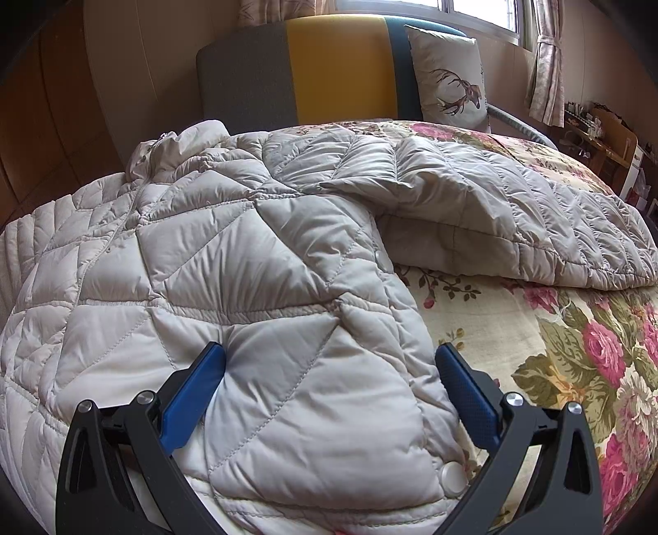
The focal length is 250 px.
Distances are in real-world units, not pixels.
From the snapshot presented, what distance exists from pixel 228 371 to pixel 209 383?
0.011 metres

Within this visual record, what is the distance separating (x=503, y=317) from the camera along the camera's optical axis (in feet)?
0.404

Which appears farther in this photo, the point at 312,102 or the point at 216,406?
the point at 312,102

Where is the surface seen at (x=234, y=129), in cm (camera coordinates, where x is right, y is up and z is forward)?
(-37.2, 57.8, 82.8)

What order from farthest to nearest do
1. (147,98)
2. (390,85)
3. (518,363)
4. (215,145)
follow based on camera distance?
1. (147,98)
2. (390,85)
3. (215,145)
4. (518,363)

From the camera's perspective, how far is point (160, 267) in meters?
0.126

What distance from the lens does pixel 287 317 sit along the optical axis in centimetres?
10.4

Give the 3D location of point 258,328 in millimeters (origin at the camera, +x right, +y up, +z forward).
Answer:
(-29, -22, 101)

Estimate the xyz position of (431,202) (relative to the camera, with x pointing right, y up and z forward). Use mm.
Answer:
(62, 44, 139)

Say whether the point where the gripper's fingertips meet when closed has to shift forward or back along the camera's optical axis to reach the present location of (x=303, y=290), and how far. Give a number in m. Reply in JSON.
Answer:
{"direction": "back", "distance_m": 0.021}

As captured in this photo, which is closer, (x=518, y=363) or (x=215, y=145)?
(x=518, y=363)

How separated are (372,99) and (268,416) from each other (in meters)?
1.013

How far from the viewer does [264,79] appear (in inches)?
28.09

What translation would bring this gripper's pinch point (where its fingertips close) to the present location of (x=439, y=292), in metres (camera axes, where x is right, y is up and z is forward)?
(0.065, 0.027, 0.010)

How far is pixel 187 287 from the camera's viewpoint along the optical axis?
118 millimetres

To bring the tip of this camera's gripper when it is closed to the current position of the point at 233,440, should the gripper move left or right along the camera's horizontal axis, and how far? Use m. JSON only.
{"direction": "left", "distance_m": 0.035}

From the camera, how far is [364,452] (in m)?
0.063

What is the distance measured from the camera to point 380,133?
305 mm

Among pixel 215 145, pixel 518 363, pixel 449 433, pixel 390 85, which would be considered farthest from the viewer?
pixel 390 85

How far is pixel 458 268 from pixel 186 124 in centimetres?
143.5

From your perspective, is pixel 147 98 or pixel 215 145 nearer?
pixel 215 145

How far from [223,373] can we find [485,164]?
8.95 inches

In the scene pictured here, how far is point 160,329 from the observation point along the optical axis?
0.105 meters

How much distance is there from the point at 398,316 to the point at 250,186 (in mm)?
135

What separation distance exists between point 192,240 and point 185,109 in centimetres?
133.6

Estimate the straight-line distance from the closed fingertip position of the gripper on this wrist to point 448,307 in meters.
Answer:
0.069

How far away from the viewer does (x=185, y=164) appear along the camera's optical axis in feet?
0.768
